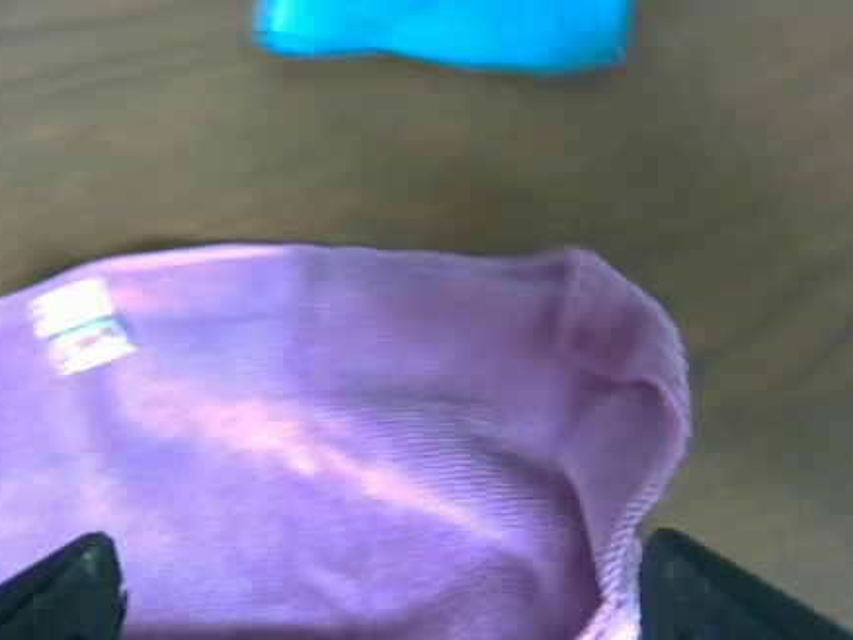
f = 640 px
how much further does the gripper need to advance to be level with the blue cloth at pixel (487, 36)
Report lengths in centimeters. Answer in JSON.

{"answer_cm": 19.9}

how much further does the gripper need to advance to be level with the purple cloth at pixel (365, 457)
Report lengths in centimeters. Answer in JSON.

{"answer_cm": 10.9}

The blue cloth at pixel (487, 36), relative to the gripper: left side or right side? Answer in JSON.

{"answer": "right"}

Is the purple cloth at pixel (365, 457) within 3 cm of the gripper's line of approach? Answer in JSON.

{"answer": false}

